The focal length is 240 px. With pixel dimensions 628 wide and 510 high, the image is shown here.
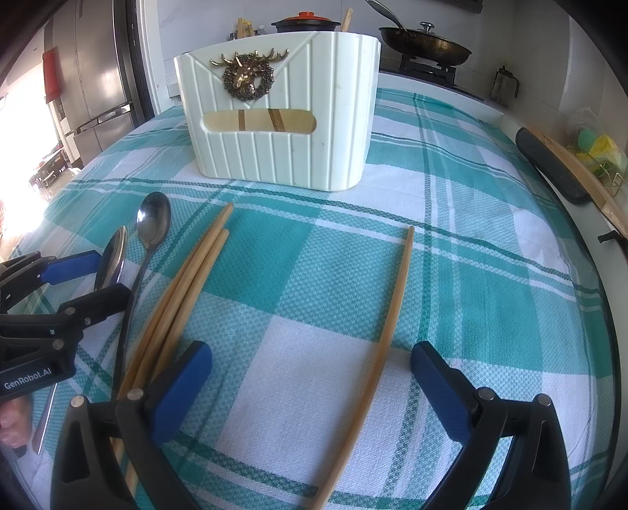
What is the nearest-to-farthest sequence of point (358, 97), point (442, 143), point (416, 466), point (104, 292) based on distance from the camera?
point (416, 466)
point (104, 292)
point (358, 97)
point (442, 143)

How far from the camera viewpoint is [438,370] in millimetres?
79

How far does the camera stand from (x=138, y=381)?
3.65 inches

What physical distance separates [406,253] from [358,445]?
114mm

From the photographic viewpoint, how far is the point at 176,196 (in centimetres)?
18.8

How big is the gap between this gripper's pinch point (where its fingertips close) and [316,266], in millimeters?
41

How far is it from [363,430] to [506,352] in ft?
0.319

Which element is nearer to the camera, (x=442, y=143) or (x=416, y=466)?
(x=416, y=466)

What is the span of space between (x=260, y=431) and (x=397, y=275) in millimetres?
111

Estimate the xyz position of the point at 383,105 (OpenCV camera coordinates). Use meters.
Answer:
(0.140, -0.318, 0.367)

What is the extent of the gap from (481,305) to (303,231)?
126 millimetres

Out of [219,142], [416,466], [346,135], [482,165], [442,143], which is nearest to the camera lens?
[416,466]

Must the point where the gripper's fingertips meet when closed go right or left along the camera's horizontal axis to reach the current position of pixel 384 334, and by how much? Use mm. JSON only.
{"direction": "right", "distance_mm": 36}

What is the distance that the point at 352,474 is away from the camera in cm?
7.5

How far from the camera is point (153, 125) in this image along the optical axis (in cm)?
37.2

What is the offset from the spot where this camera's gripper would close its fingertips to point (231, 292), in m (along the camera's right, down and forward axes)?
(-0.045, -0.025, 0.001)

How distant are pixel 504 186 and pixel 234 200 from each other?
0.984 feet

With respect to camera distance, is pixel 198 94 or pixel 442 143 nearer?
pixel 198 94

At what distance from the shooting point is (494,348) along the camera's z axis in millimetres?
104

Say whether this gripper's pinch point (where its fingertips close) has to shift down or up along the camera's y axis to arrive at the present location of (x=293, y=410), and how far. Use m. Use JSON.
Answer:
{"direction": "down", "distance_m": 0.025}

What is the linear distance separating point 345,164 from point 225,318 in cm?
13.4

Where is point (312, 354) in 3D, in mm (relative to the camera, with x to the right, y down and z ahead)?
(1, 39, 110)

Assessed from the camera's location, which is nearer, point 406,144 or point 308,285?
point 308,285

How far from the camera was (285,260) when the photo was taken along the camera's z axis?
0.143 metres

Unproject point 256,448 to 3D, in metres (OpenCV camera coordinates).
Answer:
(-0.023, 0.077, 0.082)

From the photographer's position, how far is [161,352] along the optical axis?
0.104 metres

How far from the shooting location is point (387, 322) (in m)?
0.119
